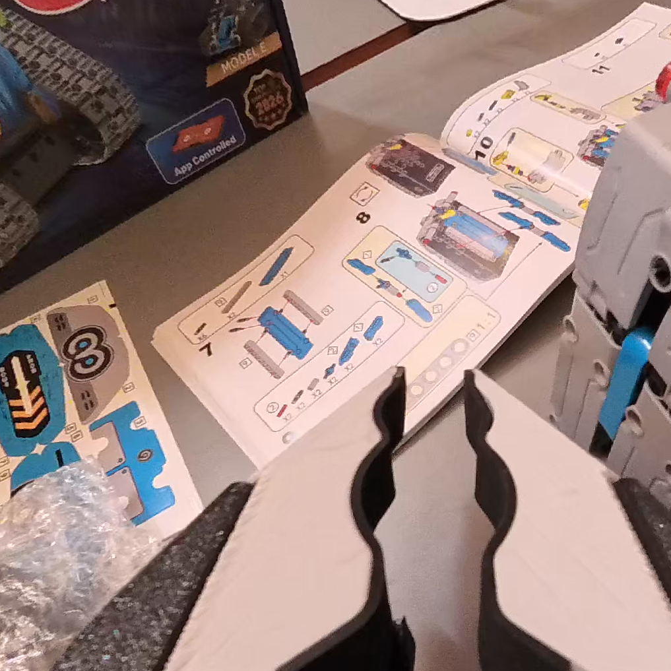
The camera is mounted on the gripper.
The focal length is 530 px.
the spot at x=629, y=407-the open instruction booklet located at x=427, y=238 closer to camera: spot at x=629, y=407
depth at the toy box located at x=16, y=33 (centimetres): 27
larger camera distance the spot at x=194, y=600 or the spot at x=431, y=421: spot at x=431, y=421
the open instruction booklet located at x=427, y=238 → the spot at x=373, y=14 length (centimetres): 26
lens-to-spot at x=185, y=237 distance (centimetres): 31
